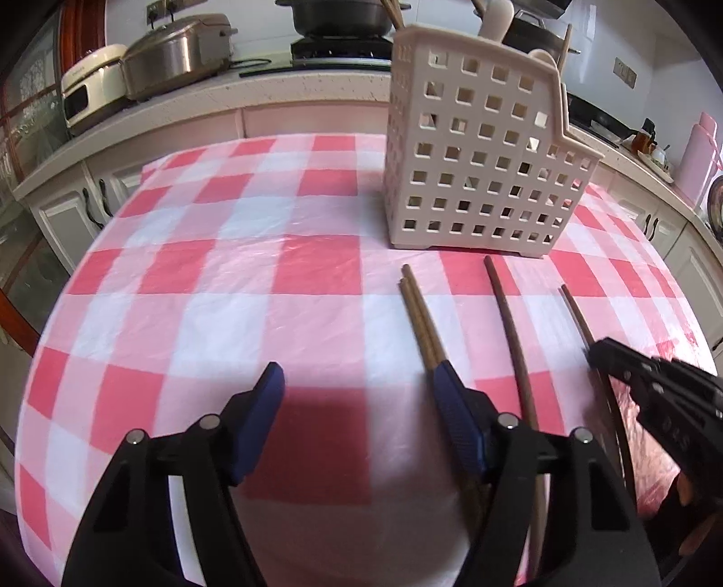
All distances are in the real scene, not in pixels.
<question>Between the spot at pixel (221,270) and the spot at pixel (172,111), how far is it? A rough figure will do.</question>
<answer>335 millimetres or so.</answer>
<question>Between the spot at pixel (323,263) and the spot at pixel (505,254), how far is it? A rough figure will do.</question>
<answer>143 millimetres or so.</answer>
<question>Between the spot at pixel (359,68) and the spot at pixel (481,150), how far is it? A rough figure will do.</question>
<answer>361 millimetres or so.</answer>
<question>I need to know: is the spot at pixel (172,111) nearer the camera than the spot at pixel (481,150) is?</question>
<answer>no</answer>
